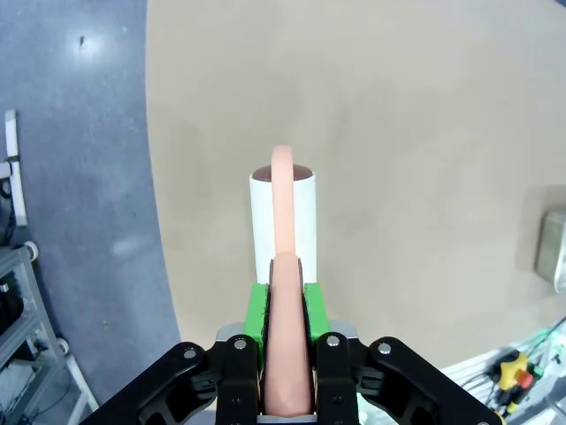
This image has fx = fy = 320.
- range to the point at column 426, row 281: 0.363 meters
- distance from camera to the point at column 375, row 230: 0.338 meters
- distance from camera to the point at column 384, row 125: 0.314 meters
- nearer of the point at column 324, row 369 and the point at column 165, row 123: The point at column 324, row 369
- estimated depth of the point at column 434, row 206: 0.343 meters
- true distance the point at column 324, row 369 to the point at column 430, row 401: 0.035 meters
